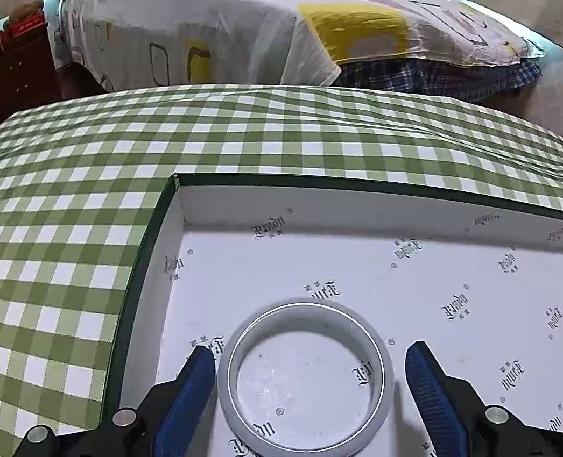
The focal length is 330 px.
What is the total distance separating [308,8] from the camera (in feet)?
1.142

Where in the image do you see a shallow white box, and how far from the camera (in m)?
(415, 208), 0.167 m

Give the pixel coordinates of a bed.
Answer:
(280,14)

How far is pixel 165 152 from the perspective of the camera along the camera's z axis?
0.750 feet

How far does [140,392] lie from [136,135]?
0.204m

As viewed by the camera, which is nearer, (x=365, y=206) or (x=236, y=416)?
(x=236, y=416)

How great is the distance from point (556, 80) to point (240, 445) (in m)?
1.756

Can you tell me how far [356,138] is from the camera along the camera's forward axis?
24.0cm

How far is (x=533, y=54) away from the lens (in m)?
0.961

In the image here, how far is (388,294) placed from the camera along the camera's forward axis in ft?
0.506

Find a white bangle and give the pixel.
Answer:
(307, 383)

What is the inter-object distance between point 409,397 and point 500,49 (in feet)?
3.763

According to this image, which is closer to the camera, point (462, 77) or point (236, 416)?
point (236, 416)

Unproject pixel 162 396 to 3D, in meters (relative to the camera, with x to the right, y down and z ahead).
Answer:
(-0.035, 0.047, 0.082)

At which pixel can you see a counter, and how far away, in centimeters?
(38, 229), 17.7 centimeters

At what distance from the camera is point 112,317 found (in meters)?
0.141

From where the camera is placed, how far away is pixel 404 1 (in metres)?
0.673

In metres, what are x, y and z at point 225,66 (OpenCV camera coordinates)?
(-0.091, -0.255, 0.469)

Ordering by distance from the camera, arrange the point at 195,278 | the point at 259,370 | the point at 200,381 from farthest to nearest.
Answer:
1. the point at 195,278
2. the point at 259,370
3. the point at 200,381

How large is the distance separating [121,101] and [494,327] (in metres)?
0.412

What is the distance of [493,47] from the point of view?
2.477 feet
